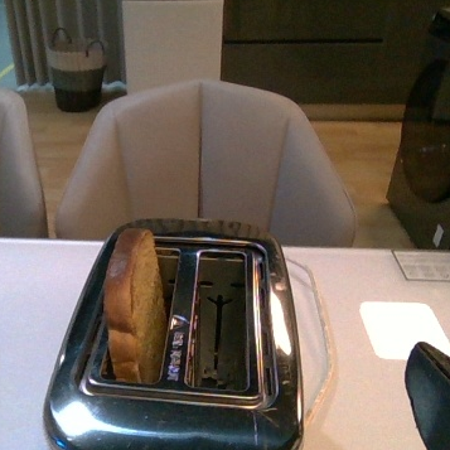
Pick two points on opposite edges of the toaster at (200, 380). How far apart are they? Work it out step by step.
Physical size ≈ 15.4 cm
Edge pixels: (51, 380), (300, 380)
Size in the image = 300 − 51 = 249 px
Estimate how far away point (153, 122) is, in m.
0.90
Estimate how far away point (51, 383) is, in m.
0.31
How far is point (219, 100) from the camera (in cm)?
90.5
